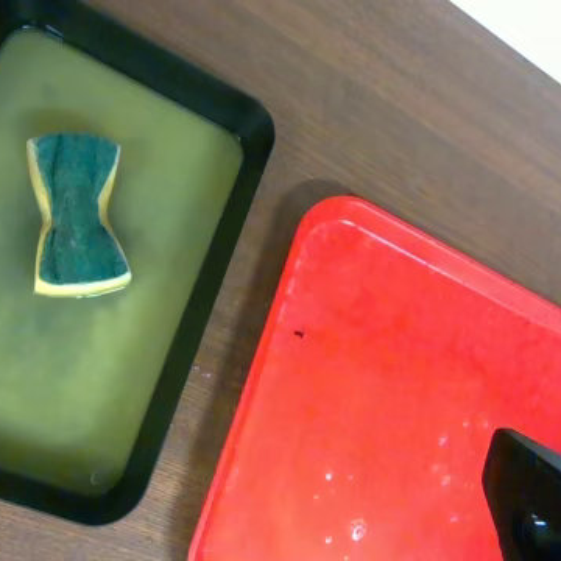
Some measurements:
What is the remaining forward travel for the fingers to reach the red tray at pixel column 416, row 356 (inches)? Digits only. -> 10.0
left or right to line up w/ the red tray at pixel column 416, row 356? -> right
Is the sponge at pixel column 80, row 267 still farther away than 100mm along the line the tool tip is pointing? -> yes
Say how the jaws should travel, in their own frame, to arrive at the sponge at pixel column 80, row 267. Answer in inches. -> left: 3.5, down: 1.8, forward: 7.3
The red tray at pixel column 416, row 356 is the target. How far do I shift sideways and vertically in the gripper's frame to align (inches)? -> right: 5.4, down: 5.9
